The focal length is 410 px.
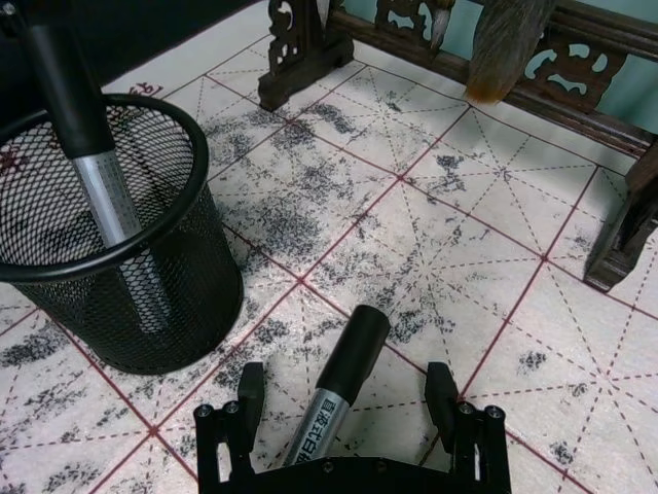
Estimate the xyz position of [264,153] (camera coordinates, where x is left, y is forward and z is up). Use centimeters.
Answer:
(4.3, 28.4, 6.5)

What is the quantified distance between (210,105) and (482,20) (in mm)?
208

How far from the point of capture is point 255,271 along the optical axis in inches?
8.97

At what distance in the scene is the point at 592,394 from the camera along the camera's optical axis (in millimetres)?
187

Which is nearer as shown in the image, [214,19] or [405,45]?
[405,45]

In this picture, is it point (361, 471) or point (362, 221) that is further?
point (362, 221)

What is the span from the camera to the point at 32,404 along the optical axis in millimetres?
186

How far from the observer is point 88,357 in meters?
0.20

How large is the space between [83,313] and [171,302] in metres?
0.03

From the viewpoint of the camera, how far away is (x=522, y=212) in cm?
25.1

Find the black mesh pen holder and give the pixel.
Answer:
[155,298]

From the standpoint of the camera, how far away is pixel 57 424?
181mm

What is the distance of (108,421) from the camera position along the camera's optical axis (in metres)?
0.18

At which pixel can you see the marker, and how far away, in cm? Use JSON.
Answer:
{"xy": [338, 395], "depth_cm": 17.4}

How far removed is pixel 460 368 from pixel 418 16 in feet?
0.66

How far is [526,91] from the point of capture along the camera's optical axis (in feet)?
0.73

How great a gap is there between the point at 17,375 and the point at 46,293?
0.10 meters

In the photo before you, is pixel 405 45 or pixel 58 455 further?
pixel 405 45

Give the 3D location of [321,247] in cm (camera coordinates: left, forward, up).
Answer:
(0.3, 23.7, 0.0)
